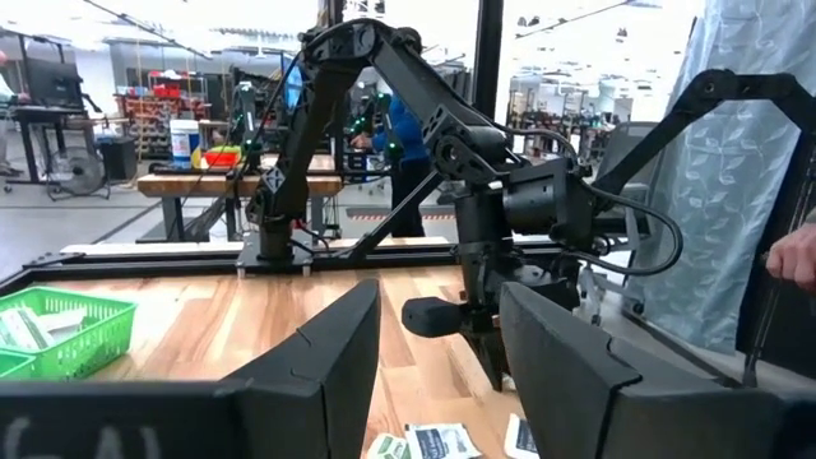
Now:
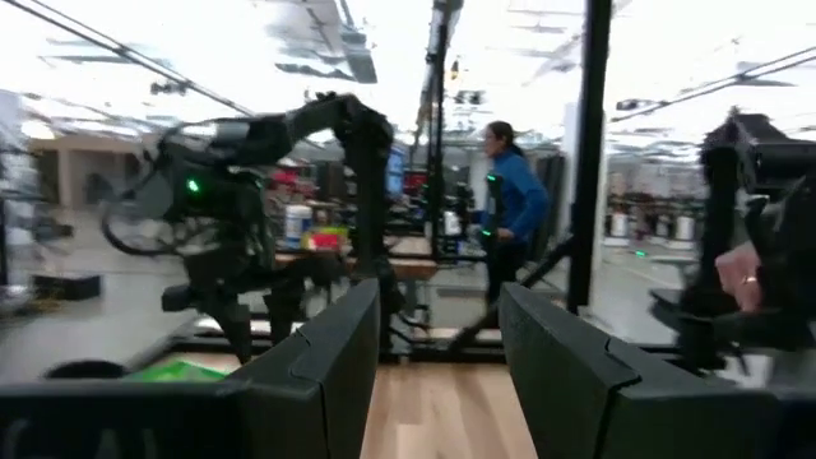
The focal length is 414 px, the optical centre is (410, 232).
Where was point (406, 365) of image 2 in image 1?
[308, 275]
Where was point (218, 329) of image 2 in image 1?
[88, 254]
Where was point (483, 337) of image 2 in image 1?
[385, 244]
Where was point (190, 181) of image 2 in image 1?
moved
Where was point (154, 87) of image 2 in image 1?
out of view
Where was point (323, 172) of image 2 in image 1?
[214, 87]
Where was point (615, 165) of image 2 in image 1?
[517, 83]
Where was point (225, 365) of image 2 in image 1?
[101, 289]
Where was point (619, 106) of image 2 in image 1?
[521, 22]
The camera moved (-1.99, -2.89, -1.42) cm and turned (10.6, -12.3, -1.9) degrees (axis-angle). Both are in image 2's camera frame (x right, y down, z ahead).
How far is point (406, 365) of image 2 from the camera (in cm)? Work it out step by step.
Same point in image 1: (308, 275)
Lens distortion: small
Without the rotation = (308, 275) rotated by (-10.6, 12.3, 1.9) degrees = (394, 351)
Parallax in y = 351 - 365 = -14 px
Pixels from centre = 351 - 232 = 119 px
Depth = (focal length · move down - pixels from centre · move ahead) / parallax = (414 · (-2.89) - 119 · (-1.42)) / (-14) = (-1196.46 - (-168.98)) / (-14) = -1027.48 / (-14) = 73.4 cm
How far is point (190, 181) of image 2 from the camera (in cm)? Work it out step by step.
Same point in image 1: it moved, so can't triangulate
Depth ≈ 39.1 cm
